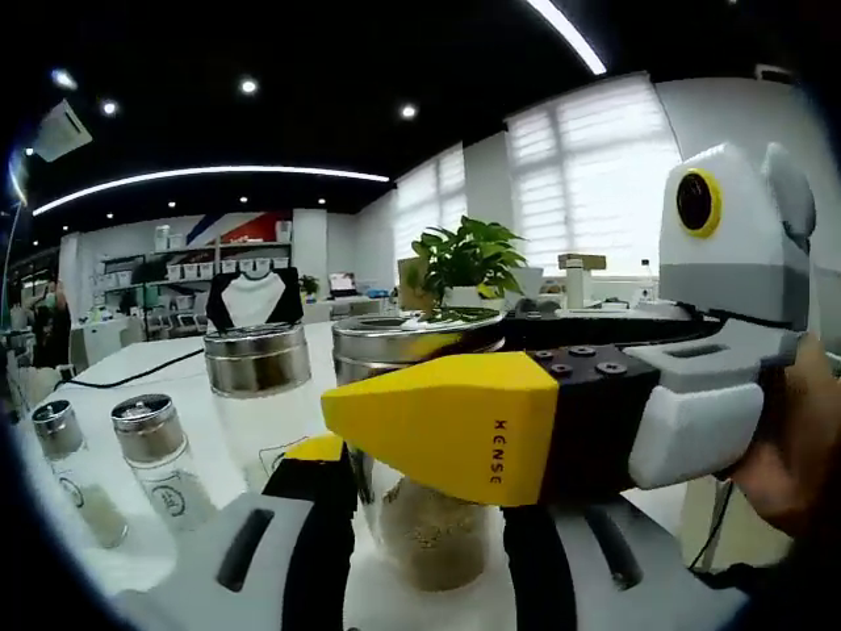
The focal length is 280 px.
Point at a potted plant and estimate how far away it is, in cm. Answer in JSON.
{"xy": [471, 262], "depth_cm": 87.7}
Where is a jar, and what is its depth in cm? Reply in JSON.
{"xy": [430, 533], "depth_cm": 7.5}
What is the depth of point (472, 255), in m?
0.867
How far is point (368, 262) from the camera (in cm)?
510.9
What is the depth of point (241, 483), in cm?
14.6
